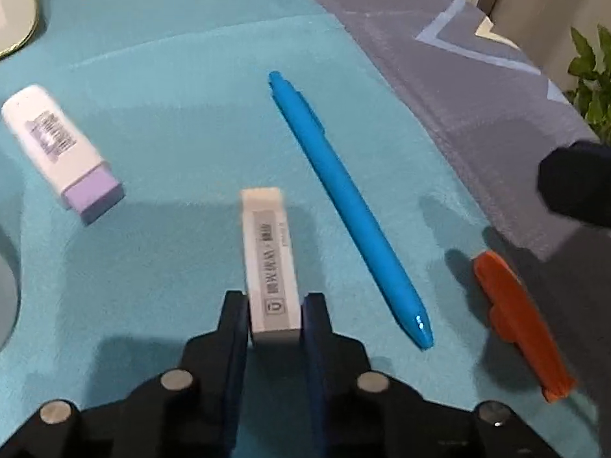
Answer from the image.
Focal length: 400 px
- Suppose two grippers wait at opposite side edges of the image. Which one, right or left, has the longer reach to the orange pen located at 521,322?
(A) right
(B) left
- (B) left
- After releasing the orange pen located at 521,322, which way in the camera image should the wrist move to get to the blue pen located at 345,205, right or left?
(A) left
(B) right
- (A) left
